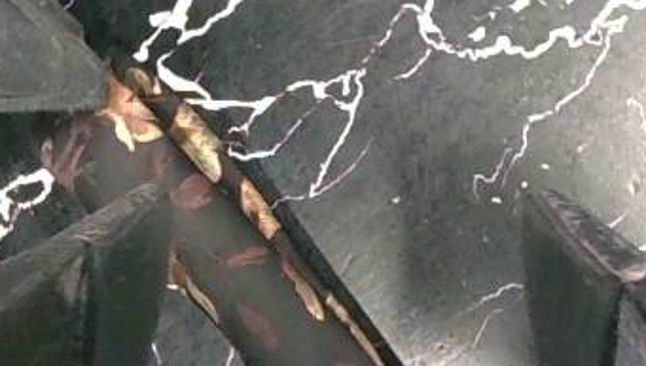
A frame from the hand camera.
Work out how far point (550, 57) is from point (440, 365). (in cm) From point (550, 57) to point (440, 365) it is 9.3 cm.
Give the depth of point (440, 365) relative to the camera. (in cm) Relative to the camera, point (440, 365) sits at a depth of 23.8 cm.
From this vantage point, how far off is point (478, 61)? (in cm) Point (478, 61) lies at roughly 23.6 cm from the camera.
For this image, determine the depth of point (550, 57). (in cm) The distance from the camera to point (550, 57) comes out to 22.9 cm.
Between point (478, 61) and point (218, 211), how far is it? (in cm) Point (478, 61) lies at a distance from point (218, 211) of about 8.6 cm.
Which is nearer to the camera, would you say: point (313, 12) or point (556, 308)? Of point (556, 308) and point (313, 12), the one nearer the lens is point (556, 308).
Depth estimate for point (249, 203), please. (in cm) Point (249, 203) sits 24.7 cm from the camera.
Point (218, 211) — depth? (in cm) Seen from the camera, point (218, 211) lies at a depth of 23.3 cm.
